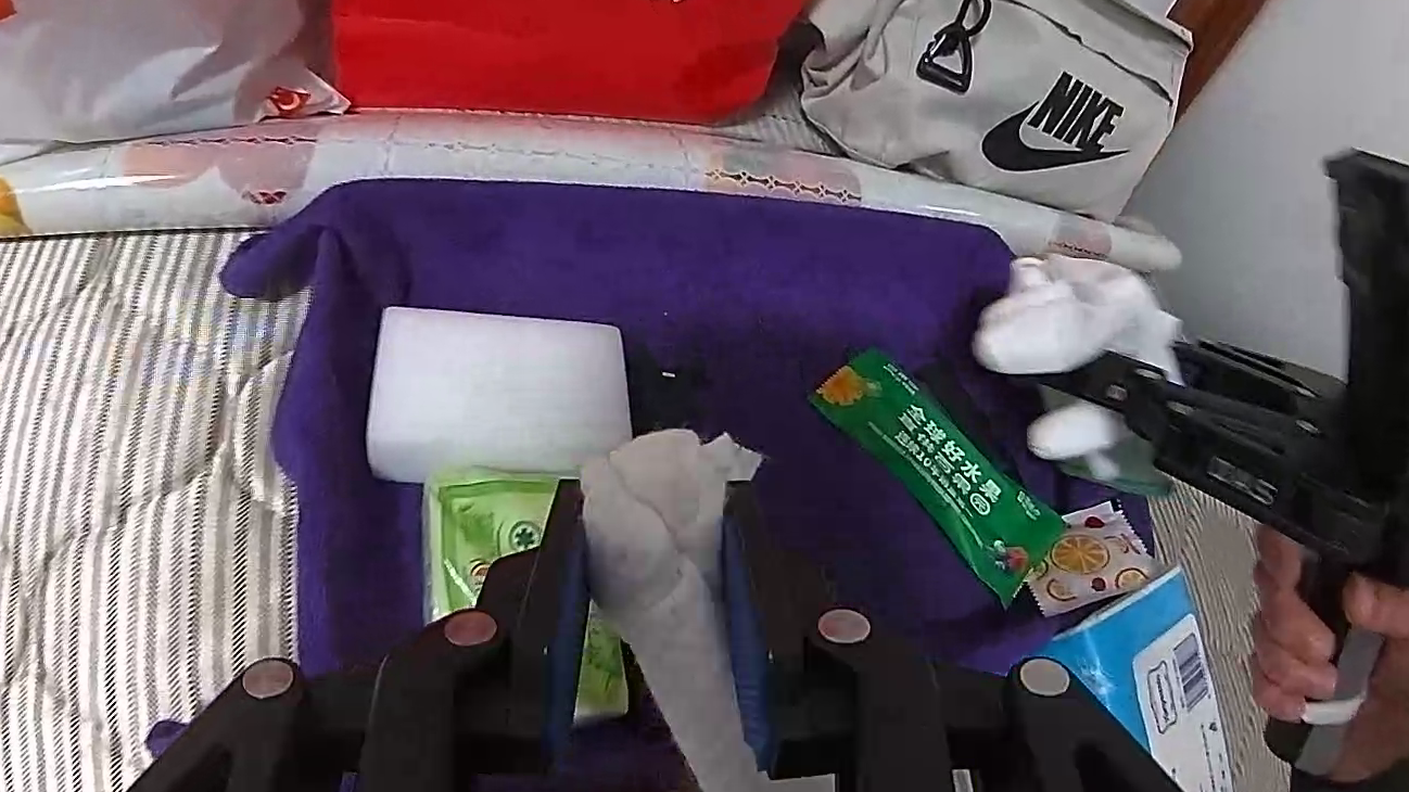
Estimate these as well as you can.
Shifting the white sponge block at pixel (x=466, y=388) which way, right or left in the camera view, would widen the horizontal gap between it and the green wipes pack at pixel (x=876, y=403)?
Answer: Left.
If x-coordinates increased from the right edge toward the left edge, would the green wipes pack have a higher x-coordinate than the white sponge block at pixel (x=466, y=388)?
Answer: No.
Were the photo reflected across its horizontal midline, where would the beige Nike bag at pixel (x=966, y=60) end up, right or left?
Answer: Right.
